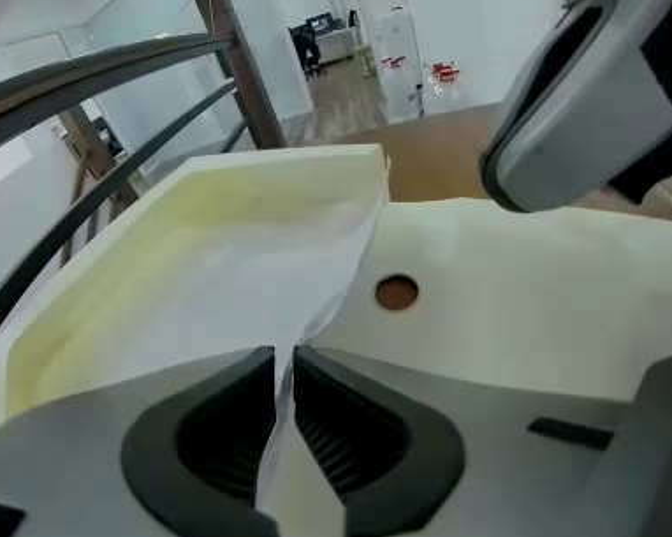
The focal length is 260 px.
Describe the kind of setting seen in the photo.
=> An indoor room, like an office or lab
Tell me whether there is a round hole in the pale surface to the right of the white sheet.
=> Yes, there is a round hole in the pale surface.
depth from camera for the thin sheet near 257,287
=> In this image, the depth of the thin sheet near 257,287 is roughly 17.6 cm.
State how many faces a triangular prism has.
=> A triangular prism has five faces.
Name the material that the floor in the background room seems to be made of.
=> Wood or wood-look planks
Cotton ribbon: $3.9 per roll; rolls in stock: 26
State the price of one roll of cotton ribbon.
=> One roll of cotton ribbon costs $3.9.
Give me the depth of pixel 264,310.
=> Measured from the camera, pixel 264,310 is 16.1 cm away.
